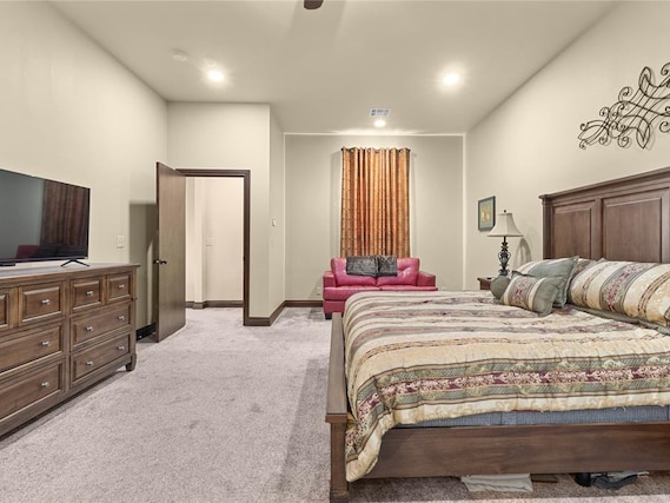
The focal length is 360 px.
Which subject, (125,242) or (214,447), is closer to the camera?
(214,447)

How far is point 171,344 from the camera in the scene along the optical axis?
392 cm

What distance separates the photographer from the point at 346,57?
3503 millimetres

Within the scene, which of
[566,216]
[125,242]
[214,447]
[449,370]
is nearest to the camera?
[449,370]

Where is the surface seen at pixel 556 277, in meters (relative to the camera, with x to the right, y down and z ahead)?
(1.45, 0.17, 2.30)

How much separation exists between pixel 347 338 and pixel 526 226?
9.58 feet

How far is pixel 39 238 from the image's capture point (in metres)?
2.47

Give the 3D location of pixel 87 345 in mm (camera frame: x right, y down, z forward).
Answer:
(-1704, 650, 2565)

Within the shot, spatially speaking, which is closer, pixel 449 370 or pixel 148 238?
pixel 449 370

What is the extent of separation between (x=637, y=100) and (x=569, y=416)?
237 centimetres

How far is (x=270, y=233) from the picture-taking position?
4861 millimetres

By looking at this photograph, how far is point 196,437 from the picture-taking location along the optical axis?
2018mm

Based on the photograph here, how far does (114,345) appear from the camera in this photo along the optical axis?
2880 mm

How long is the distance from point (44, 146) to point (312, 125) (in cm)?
355

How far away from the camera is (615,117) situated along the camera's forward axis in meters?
2.69

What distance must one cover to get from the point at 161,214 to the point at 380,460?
3520 mm

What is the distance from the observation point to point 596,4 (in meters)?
2.65

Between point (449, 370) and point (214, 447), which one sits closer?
point (449, 370)

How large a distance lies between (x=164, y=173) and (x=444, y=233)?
4.34 metres

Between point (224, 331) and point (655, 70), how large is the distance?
183 inches

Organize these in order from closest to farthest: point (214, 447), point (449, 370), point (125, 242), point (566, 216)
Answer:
point (449, 370) → point (214, 447) → point (566, 216) → point (125, 242)

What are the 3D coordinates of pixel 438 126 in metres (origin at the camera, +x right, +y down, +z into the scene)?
(1.63, -1.95, 5.58)

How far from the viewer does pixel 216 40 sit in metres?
3.27
